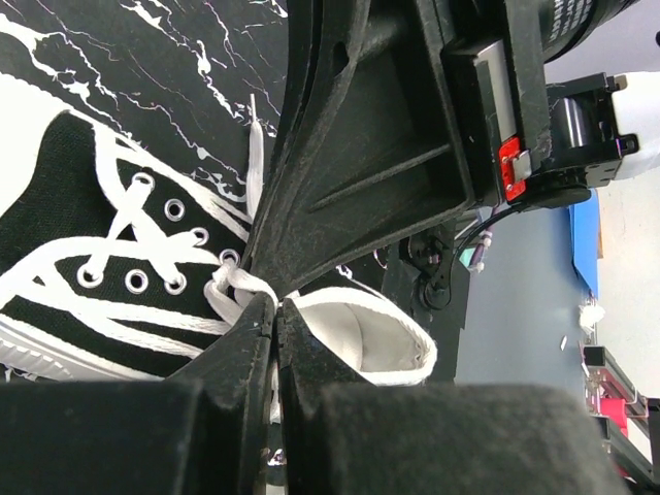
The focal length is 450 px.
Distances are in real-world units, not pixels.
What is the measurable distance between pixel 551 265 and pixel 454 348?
1.120 feet

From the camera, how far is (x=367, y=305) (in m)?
0.21

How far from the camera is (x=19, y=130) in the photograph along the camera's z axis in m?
0.14

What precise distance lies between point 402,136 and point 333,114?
0.099ft

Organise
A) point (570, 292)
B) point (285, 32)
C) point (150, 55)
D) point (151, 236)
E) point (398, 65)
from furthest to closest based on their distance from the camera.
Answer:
point (570, 292) > point (285, 32) > point (150, 55) > point (151, 236) > point (398, 65)

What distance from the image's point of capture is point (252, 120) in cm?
27.8

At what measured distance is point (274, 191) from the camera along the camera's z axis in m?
0.14

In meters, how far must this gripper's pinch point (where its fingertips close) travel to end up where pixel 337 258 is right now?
0.03

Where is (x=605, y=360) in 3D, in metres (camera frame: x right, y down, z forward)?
(0.415, 0.171, 0.717)

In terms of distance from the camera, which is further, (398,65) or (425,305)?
(425,305)

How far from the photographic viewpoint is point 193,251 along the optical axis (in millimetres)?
166

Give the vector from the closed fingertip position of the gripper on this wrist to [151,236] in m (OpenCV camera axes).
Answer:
(-0.048, -0.023, 0.012)

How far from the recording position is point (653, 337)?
6.689 ft

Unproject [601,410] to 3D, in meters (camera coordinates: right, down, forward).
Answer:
(0.428, 0.259, 0.748)

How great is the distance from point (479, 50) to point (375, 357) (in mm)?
167

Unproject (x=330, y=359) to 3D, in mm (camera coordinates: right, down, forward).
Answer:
(0, 23, 91)

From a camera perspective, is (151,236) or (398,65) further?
(151,236)

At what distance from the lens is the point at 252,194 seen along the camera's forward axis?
0.26 metres

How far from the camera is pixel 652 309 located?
2.12 meters

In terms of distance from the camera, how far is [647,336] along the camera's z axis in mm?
2057

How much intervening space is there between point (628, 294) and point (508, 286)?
206.4cm

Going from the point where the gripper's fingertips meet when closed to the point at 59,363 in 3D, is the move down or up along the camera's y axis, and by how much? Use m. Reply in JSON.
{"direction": "down", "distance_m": 0.022}

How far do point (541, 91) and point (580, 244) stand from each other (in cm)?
72.0

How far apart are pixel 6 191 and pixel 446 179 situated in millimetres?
144

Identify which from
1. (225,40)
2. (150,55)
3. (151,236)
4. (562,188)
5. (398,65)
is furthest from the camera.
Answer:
(562,188)

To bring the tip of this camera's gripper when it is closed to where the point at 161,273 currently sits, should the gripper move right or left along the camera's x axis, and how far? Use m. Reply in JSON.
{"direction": "left", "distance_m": 0.043}

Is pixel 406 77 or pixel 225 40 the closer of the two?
pixel 406 77
